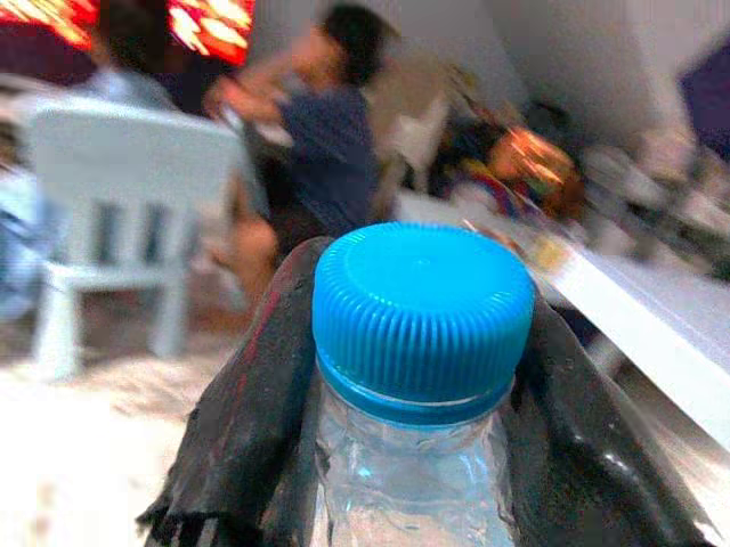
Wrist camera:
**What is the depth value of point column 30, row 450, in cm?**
87.2cm

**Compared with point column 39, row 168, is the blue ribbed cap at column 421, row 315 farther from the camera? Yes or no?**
no

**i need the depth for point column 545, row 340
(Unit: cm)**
7.2cm

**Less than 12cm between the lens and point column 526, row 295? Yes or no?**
yes

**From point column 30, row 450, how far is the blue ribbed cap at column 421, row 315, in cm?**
109.2cm

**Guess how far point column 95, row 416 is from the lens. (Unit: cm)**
96.3cm

